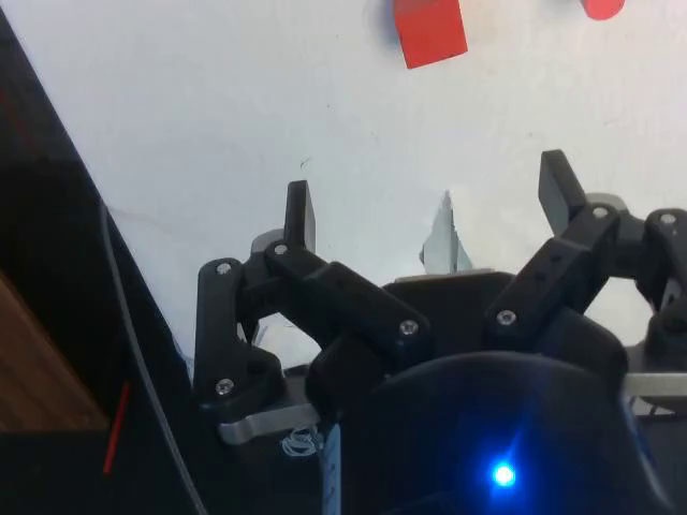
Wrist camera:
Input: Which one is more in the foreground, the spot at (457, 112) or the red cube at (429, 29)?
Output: The red cube at (429, 29).
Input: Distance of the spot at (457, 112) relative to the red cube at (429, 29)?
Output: Roughly 12.6 cm.
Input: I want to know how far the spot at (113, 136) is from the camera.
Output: Roughly 65.5 cm.
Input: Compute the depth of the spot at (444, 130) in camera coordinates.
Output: Roughly 63.8 cm.
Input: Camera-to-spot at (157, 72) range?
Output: Roughly 59.8 cm.
